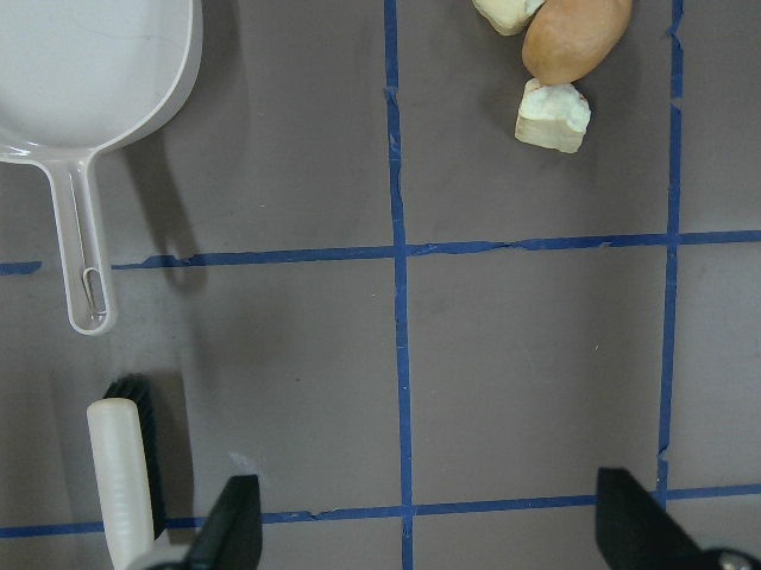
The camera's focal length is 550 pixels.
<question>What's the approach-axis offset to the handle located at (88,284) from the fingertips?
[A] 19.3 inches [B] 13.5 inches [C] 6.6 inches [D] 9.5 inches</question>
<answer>[D] 9.5 inches</answer>
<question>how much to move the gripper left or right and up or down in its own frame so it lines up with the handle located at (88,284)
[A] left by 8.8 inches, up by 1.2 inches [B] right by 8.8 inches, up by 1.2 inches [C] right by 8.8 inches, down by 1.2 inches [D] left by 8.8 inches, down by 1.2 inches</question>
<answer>[A] left by 8.8 inches, up by 1.2 inches</answer>
